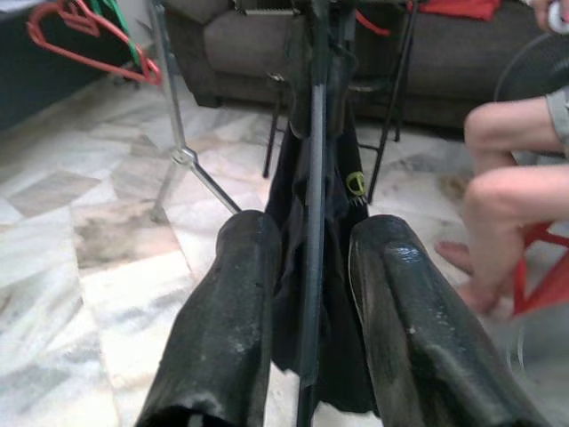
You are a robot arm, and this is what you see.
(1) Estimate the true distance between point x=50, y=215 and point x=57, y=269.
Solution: Straight-line distance, point x=50, y=215 to point x=57, y=269: 283mm.
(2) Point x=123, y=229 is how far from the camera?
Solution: Relative to the camera, point x=123, y=229 sits at a depth of 1205mm.
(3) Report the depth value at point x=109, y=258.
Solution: The distance from the camera to point x=109, y=258 is 1116mm.
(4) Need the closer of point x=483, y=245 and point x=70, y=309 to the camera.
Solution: Point x=483, y=245 and point x=70, y=309 differ in depth, and the closer of them is point x=483, y=245.
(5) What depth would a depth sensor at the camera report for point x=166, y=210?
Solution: The camera is separated from point x=166, y=210 by 1267mm.
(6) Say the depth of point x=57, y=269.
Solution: Point x=57, y=269 sits 1098mm from the camera.
